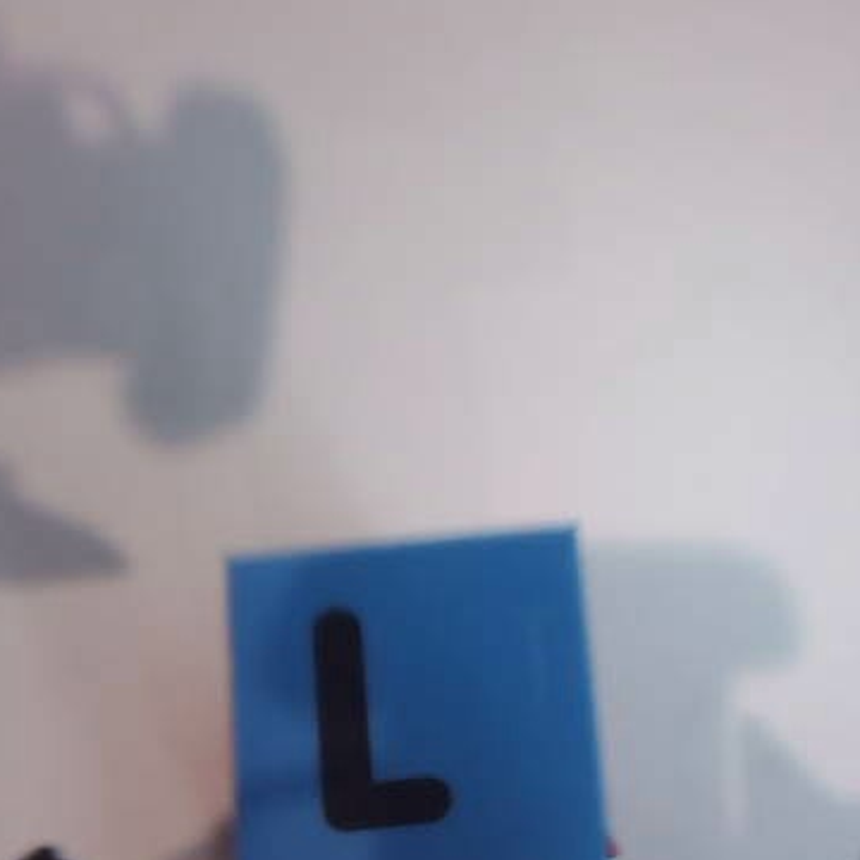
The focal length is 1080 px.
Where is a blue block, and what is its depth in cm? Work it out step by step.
Location: (471, 627)
Endpoints: (236, 742), (591, 711)
Apparent size = √((591 - 236)² + (742 - 711)²) = 356 px
Physical size ≈ 4.7 cm
Depth = focal length × physical size / apparent size = 1080 × 4.7 / 356 = 14.3 cm
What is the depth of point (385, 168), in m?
0.27
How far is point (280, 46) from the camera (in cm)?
27.8
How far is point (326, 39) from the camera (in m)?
0.28
